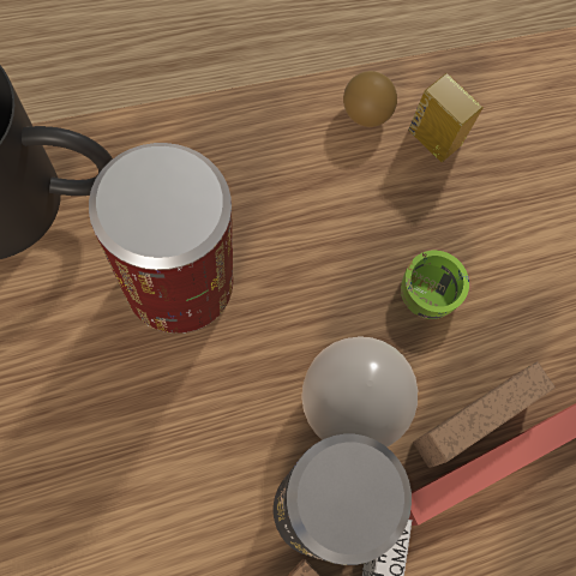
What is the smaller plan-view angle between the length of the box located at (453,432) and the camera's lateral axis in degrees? 31 deg.
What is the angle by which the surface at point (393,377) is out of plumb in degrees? 64 deg.
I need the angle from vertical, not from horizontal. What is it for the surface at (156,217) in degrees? 90 deg.
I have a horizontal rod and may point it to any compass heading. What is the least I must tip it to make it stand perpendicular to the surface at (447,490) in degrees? 90 deg.
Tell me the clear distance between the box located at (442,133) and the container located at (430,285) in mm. 76 millimeters.
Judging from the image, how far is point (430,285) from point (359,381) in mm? 114 millimeters.
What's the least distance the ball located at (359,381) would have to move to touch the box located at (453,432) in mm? 11 millimeters.
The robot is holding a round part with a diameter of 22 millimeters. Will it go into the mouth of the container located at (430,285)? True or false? True.
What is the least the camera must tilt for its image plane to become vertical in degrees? 71 deg.
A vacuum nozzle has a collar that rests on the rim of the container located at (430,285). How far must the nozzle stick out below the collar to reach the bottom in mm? 16 millimeters.
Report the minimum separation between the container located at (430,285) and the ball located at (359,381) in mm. 39 millimeters.
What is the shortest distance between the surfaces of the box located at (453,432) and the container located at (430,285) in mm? 55 millimeters.
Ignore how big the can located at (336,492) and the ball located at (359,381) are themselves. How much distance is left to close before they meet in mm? 5 millimeters.
